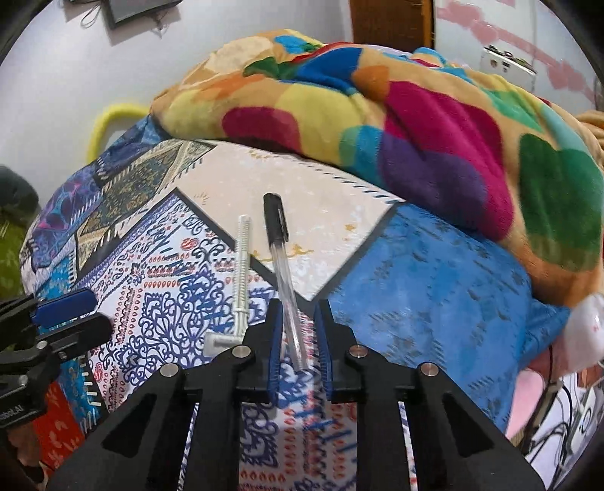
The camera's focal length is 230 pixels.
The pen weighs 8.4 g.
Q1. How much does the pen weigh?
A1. 8.4 g

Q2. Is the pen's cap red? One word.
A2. No.

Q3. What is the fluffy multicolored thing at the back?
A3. It is a bunched-up blanket.

Q4. Compared with the spot at 283,189, is the black-capped pen at 283,272 closer to the camera?
A4. yes

Q5. Calculate the distance from the white disposable razor at 242,272 to the black-capped pen at 283,272. Use centimeters.
A5. 2.8 centimetres

Q6. Tell me if the white disposable razor at 242,272 is nearer to the camera than 20 centimetres.
A6. yes

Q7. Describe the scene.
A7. A black gripper reaches over a bed or similar surface covered with a patchwork-patterned cloth, where a pen and a white ridged item lie side by side. A bunched-up, brightly colored blanket sits behind them. A pale wall and a brown door-like panel are in the background.

Q8. Along the viewing direction, how far away is the spot at 316,91? Use centimeters.
A8. 24.6 centimetres

